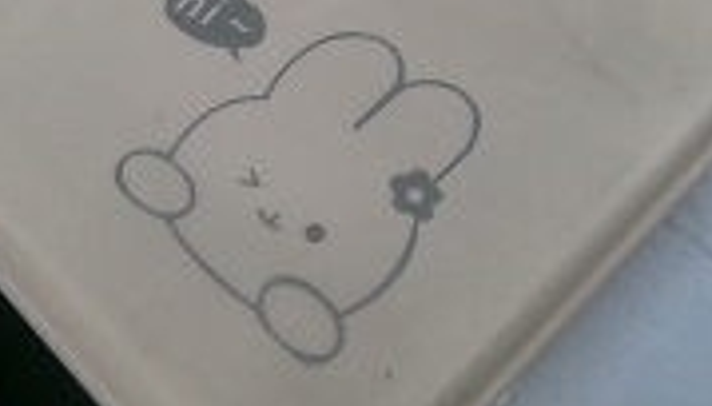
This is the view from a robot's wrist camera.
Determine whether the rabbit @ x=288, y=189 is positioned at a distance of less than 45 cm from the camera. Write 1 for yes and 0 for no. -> 1
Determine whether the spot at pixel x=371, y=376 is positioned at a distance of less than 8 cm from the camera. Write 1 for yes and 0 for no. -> 0
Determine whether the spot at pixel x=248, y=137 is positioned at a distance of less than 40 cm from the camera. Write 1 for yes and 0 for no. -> 1
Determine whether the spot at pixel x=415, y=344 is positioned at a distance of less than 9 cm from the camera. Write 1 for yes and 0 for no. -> 0
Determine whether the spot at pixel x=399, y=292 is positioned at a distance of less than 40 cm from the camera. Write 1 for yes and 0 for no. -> 1
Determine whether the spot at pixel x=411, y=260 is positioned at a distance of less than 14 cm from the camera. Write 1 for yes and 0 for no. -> 0
